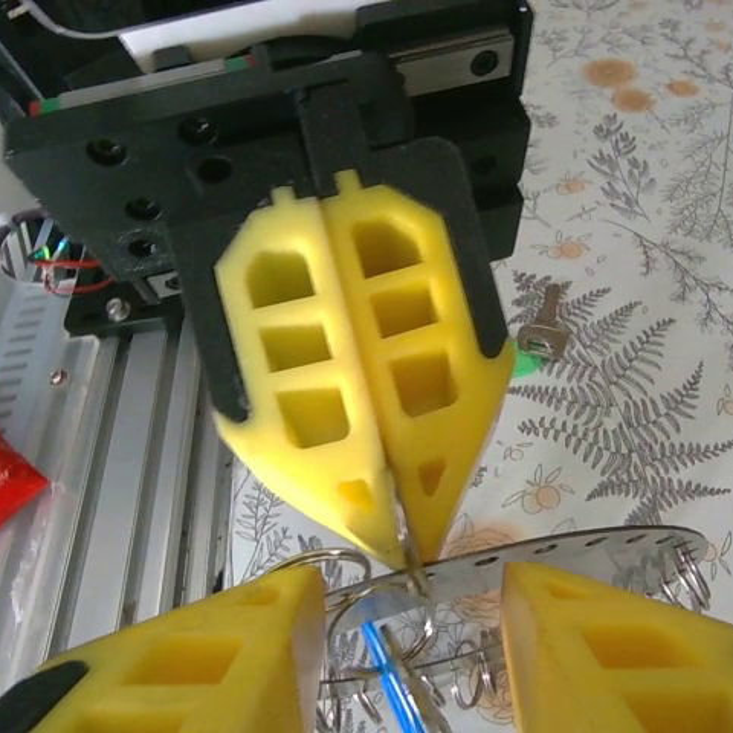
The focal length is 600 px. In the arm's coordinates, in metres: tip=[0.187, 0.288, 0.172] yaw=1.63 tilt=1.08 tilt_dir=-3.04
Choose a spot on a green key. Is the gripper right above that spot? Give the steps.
Green key: at (544, 341)
Spot straight below the gripper: (415, 600)
Gap right in the image ≈ 0.060 m
Gap up in the image ≈ 0.168 m
Image right, in the arm's axes = (cos(yaw), sin(yaw)) = (cos(1.63), sin(1.63)) = (-0.059, 0.998)
Image up, in the arm's axes = (-sin(yaw), cos(yaw)) = (-0.998, -0.059)
Move = gap right × image right + gap up × image up = 0.060 × (-0.059, 0.998) + 0.168 × (-0.998, -0.059) = (-0.171, 0.050) m
Target = tip + move = (0.187, 0.288) + (-0.171, 0.050) = (0.016, 0.338) m
Length of the move = √((-0.171)² + 0.050²) = 0.178 m
Lined up (within 0.02 m)? 0.178 ≥ 0.02, so no
